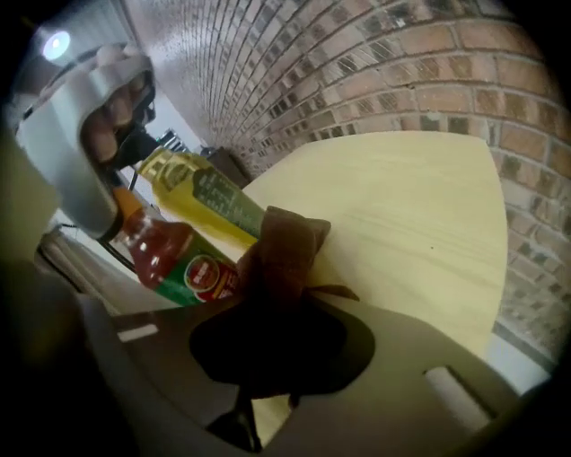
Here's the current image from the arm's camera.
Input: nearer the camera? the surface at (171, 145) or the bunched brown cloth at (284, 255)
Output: The bunched brown cloth at (284, 255), by the look of it.
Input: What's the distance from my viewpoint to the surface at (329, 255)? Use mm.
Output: About 137 millimeters.
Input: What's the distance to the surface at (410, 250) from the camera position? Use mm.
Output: About 94 millimeters.
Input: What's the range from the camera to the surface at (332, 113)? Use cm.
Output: 34.2 centimeters, roughly.
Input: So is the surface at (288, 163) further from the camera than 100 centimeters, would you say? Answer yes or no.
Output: No
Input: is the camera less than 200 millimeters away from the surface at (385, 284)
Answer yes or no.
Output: Yes
